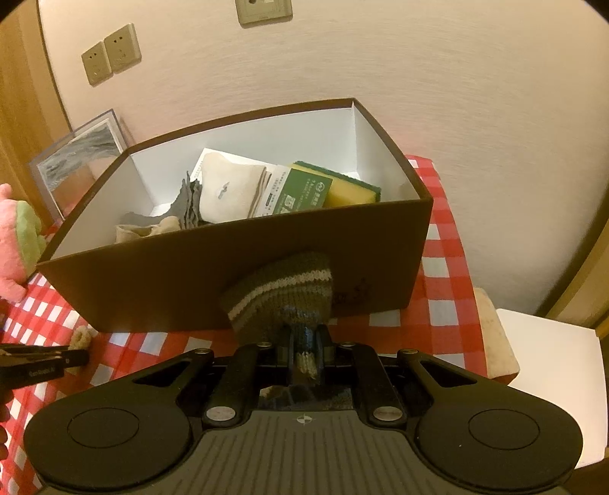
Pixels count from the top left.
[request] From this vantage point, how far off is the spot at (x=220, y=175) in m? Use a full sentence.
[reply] In camera coordinates, the spot at (x=220, y=175) has a depth of 0.321 meters.
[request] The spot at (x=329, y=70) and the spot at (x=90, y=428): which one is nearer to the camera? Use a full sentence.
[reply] Comparing how far the spot at (x=329, y=70) and the spot at (x=90, y=428) are from the camera, the nearer is the spot at (x=90, y=428).
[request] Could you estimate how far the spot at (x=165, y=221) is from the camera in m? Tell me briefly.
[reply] The spot at (x=165, y=221) is at a depth of 0.305 meters.
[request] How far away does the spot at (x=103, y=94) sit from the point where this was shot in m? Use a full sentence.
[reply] The spot at (x=103, y=94) has a depth from the camera of 0.421 meters.
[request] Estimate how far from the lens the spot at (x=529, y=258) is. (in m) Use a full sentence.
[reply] From the viewpoint of this photo, the spot at (x=529, y=258) is 0.532 meters away.
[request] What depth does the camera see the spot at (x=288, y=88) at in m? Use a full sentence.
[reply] From the look of it, the spot at (x=288, y=88) is 0.397 meters from the camera.
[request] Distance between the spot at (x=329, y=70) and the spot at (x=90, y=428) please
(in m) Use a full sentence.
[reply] The spot at (x=329, y=70) and the spot at (x=90, y=428) sit about 0.473 meters from each other.
